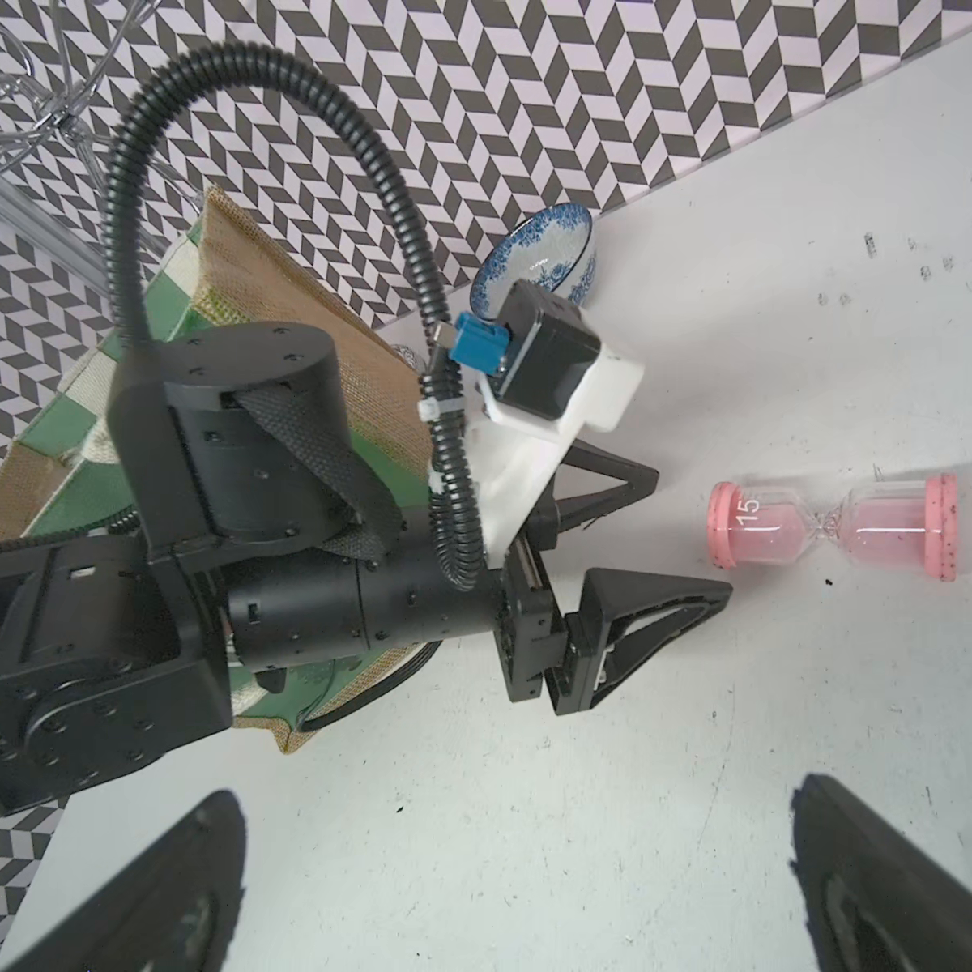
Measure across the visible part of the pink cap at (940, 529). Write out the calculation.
Actual size ≈ 4.2 cm
Edges: (939, 579), (943, 474)
Size in the image = √((943 - 939)² + (579 - 474)²) = 105 px
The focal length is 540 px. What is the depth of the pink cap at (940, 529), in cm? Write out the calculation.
Depth = focal length · actual size / size in the image = 540 · 4.2 / 105 = 21.6 cm
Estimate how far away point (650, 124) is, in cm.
46.7
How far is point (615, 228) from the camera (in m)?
0.511
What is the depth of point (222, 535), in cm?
17.5
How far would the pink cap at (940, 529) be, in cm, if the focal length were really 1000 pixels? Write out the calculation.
Depth = focal length · actual size / size in the image = 1000 · 4.2 / 105 = 40.0 cm
